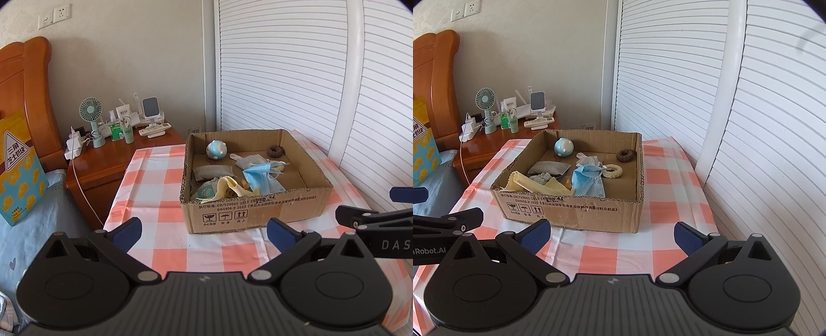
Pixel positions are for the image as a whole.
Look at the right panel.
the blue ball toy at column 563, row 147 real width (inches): 2
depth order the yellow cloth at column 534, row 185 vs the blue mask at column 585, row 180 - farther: blue mask
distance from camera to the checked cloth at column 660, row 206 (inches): 14
